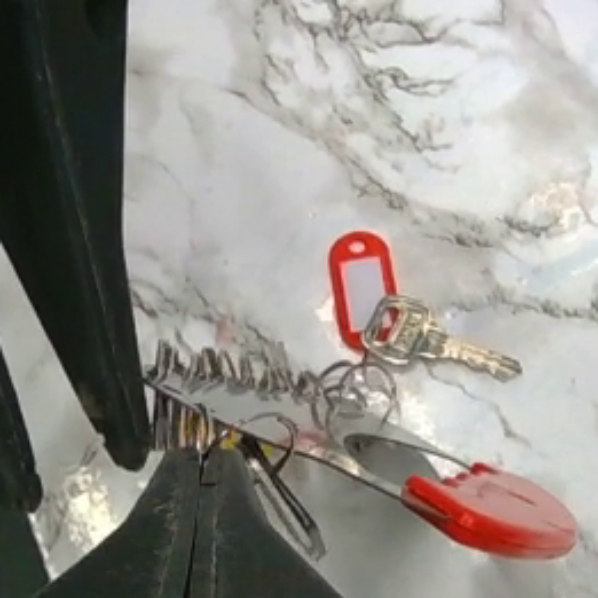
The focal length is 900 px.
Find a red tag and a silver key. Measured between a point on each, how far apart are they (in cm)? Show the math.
Red tag: at (360, 266), depth ≈ 32.7 cm
Silver key: at (402, 335), depth ≈ 31.2 cm
Gap across the image ≈ 2.8 cm
Depth gap = 32.7 - 31.2 = 1.5 cm
Total distance = √(gap across the image² + depth gap²) = √(2.8² + 1.5²) = 3.2 cm
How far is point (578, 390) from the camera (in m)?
0.288
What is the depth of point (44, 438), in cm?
33.0
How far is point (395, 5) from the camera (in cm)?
38.2
